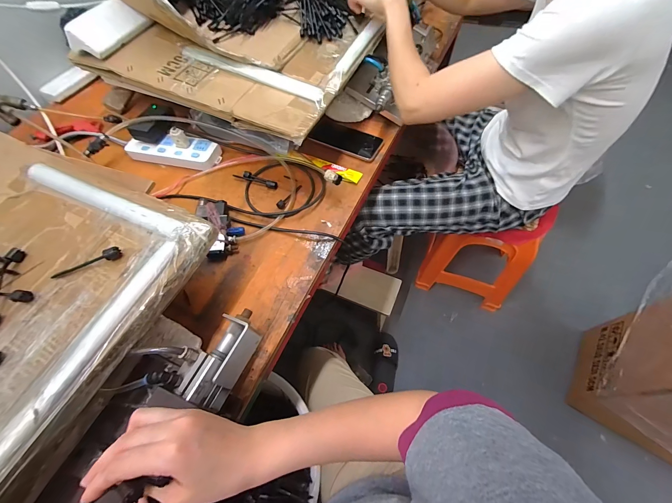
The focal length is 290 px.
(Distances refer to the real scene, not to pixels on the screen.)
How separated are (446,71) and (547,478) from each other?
0.57 m

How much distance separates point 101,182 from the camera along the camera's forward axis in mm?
454

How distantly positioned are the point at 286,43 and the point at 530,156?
0.57 m

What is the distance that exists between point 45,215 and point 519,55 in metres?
0.74

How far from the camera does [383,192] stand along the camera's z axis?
687 mm

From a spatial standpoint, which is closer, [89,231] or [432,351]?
[89,231]

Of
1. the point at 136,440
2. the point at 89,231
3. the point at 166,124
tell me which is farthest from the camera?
the point at 166,124

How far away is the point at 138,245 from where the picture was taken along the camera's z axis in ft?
1.28

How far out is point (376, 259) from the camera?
1259mm

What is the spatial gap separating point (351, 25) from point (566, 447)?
146.9 cm

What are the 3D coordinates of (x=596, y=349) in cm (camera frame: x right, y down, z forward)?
(89.9, 34.0, 100.2)

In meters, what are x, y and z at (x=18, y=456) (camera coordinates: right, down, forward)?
(-0.300, 0.194, 0.274)

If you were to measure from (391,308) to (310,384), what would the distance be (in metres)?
0.49

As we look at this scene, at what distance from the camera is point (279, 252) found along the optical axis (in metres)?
0.53

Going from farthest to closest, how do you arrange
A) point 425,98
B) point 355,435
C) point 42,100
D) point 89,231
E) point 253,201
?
point 42,100
point 253,201
point 425,98
point 89,231
point 355,435

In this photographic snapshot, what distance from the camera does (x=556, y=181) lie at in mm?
636

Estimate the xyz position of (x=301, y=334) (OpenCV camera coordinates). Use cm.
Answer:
(-14.1, 33.5, 117.0)

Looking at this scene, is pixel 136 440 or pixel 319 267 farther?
pixel 319 267

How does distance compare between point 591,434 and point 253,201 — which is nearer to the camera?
point 253,201

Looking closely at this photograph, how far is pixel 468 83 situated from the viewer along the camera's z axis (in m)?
0.50

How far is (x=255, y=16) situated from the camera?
2.019 ft

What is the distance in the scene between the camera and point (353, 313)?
46.42 inches

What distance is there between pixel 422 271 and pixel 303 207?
2.532 ft
